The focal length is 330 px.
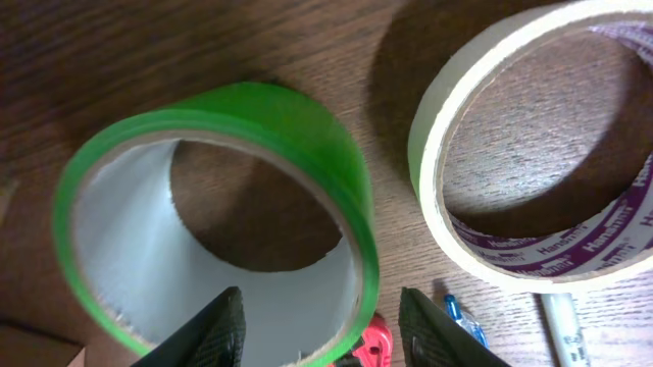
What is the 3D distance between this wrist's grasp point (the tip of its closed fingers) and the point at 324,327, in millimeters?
14

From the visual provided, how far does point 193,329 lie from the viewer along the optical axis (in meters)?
0.067

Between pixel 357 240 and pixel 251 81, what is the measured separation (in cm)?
7.1

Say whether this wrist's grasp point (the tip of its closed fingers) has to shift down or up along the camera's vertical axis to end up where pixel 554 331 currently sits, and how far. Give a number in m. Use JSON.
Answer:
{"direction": "down", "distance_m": 0.029}

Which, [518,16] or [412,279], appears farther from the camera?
[412,279]

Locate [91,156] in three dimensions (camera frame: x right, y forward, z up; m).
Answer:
(-0.055, 0.077, 0.006)

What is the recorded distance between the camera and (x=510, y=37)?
0.270ft

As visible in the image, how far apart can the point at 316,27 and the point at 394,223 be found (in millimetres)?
79

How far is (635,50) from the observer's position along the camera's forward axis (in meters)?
0.102

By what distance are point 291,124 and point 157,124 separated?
3.0cm

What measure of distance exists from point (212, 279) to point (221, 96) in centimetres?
8.3

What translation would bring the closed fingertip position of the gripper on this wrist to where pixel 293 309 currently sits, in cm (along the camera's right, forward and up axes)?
(-1.1, 3.1, -1.4)

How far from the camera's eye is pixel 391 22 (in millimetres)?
106

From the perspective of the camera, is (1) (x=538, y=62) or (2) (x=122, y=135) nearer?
(2) (x=122, y=135)

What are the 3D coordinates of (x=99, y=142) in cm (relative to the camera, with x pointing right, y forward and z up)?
(-5.2, 7.6, 0.9)

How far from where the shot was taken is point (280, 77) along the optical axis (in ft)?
0.381

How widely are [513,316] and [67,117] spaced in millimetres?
207

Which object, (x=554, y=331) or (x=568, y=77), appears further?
(x=554, y=331)

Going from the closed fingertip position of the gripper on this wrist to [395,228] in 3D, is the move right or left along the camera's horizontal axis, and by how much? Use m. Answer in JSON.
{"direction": "right", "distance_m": 0.030}

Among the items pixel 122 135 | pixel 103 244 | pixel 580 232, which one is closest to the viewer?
pixel 122 135

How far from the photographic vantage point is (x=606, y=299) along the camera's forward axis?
5.52 inches

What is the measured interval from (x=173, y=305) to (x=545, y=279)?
128 mm

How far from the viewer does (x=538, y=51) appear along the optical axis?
0.345 feet

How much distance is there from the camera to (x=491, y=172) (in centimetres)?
12.3

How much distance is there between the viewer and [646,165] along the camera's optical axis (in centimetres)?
11.5

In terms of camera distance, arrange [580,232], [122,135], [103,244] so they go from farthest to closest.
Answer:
[580,232]
[103,244]
[122,135]

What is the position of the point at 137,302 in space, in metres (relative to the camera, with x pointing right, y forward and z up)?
(-0.060, 0.106, -0.039)
